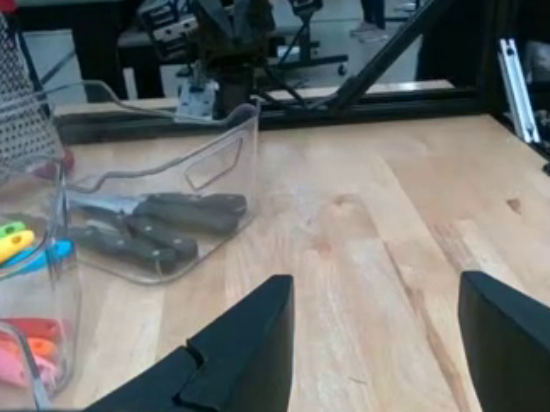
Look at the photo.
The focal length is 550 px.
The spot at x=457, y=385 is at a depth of 340 millimeters.
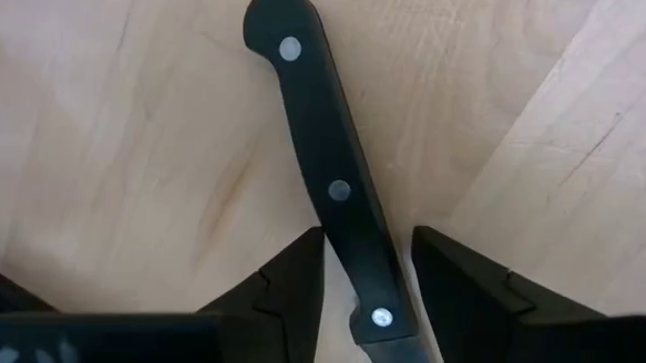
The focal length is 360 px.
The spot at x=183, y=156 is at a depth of 87 millimeters.
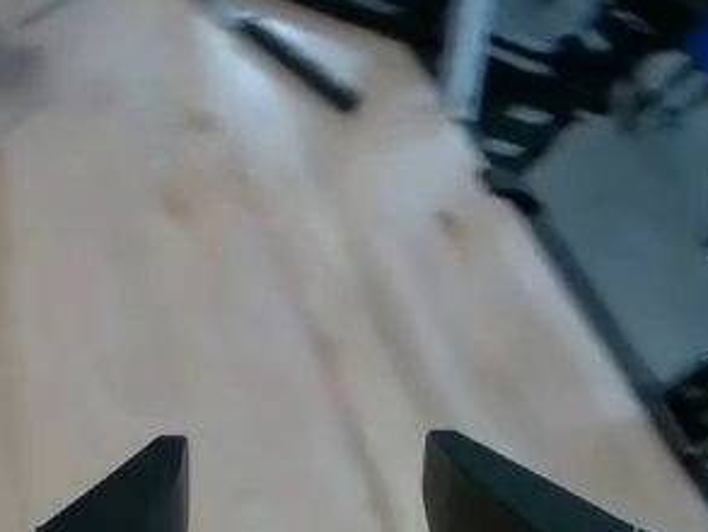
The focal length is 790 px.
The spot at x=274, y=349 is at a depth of 353 millimeters.
